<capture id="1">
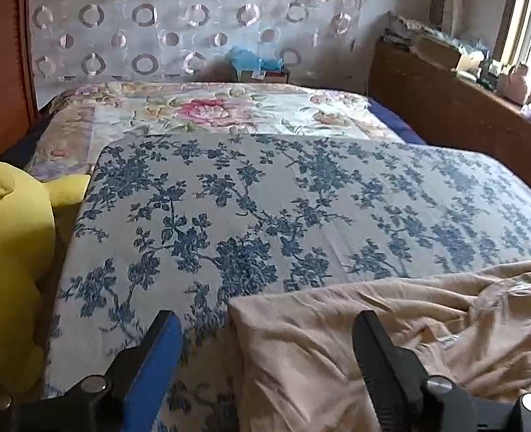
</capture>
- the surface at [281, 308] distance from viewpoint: 20.7 centimeters.
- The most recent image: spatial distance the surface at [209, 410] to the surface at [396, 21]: 243.4 centimeters.
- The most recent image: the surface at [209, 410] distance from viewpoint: 16.4 centimeters.
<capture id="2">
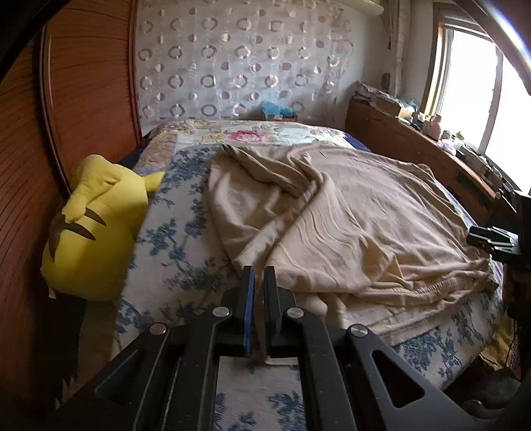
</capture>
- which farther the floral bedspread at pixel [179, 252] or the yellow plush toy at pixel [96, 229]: The yellow plush toy.
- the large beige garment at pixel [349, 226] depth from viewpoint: 21.4 centimeters.
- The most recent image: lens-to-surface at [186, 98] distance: 159.5 centimeters.
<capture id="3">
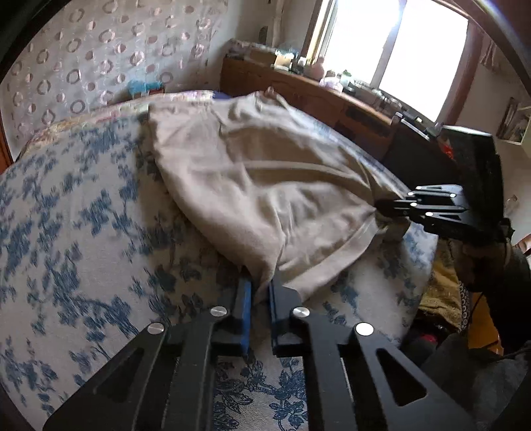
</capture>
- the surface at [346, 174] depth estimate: 19.8 centimeters.
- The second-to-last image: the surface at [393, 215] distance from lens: 25.1 centimeters.
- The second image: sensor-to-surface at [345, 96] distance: 180.0 centimeters.
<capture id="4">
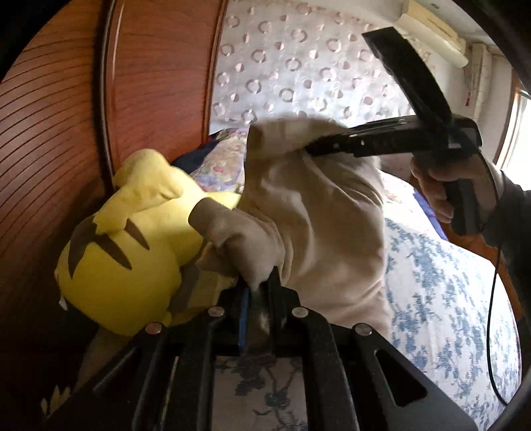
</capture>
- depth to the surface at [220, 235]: 10.3 centimeters.
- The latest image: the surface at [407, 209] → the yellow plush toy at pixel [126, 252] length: 121.3 centimeters.
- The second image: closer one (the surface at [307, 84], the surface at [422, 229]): The surface at [422, 229].
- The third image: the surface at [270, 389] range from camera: 9.7 centimeters.
